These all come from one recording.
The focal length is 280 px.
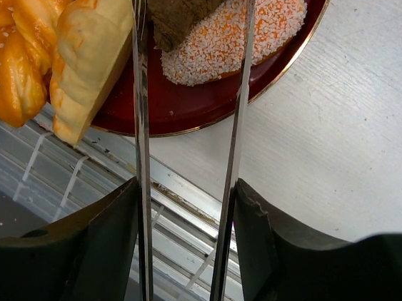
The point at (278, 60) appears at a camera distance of 21.8 cm.
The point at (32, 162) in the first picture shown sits 30.5 cm from the camera.
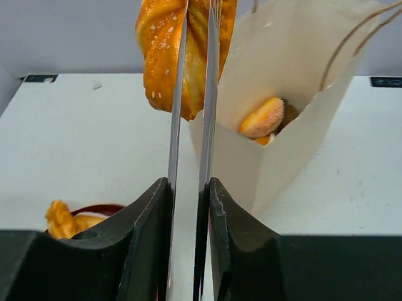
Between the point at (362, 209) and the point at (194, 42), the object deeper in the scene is the point at (362, 209).
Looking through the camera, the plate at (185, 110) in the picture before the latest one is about 25.2 cm away.
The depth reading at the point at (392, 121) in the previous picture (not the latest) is 23.0 cm.
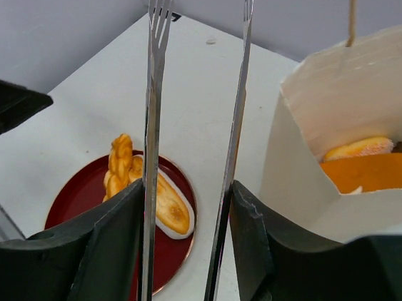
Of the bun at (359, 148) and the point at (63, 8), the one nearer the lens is the bun at (359, 148).
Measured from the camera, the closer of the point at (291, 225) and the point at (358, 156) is the point at (291, 225).
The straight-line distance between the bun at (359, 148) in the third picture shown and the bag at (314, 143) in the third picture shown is 9.5 cm.
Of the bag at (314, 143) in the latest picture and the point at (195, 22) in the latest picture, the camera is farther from the point at (195, 22) in the latest picture.
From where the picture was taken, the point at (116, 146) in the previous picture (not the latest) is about 68.0 cm away.
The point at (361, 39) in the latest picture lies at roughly 28.4 cm from the camera.
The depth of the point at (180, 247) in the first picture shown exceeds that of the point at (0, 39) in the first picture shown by 7.9 cm.
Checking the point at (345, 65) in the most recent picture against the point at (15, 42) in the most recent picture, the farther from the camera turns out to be the point at (15, 42) in the most recent picture.
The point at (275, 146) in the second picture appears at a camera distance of 29.5 cm.
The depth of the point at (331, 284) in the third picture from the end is 4.8 cm.
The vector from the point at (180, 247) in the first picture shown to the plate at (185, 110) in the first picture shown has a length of 14.7 cm.
